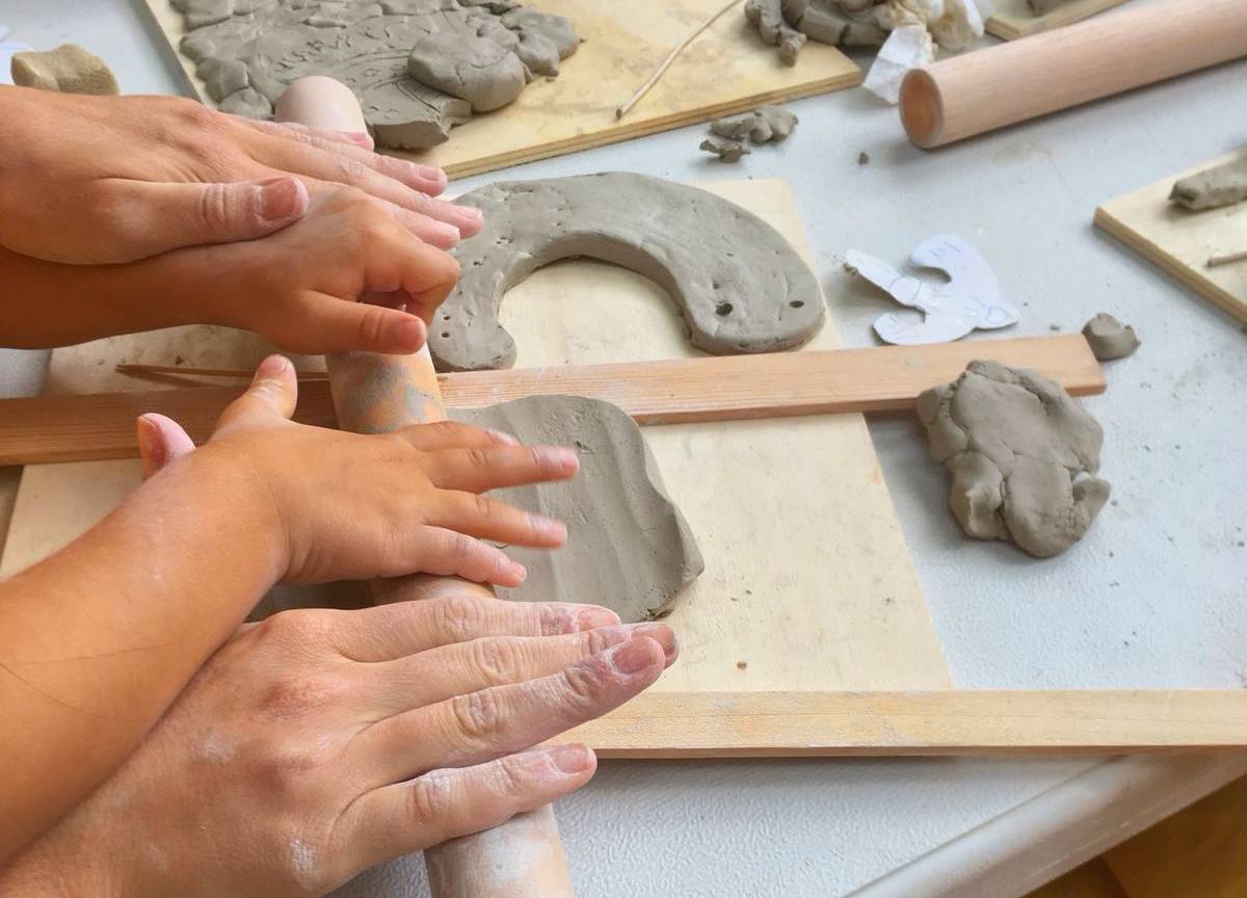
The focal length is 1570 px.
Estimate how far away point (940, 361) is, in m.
0.485
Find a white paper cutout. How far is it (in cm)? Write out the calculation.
Location: (934, 297)
Edge pixels: (844, 267), (1016, 308)
Size in pixels = sqrt((1016 - 844)^2 + (308 - 267)^2) = 177 px
Physical size: about 5.9 cm
Depth = focal length * physical size / size in pixels = 1570 * 5.9 / 177 = 52.3 cm
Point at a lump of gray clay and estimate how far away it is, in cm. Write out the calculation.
Location: (642, 239)
Edge pixels: (455, 255), (811, 273)
Size in pixels = sqrt((811 - 455)^2 + (273 - 255)^2) = 356 px
Physical size: about 11.6 cm
Depth = focal length * physical size / size in pixels = 1570 * 11.6 / 356 = 51.2 cm
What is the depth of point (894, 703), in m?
0.399
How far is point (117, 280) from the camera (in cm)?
43.4
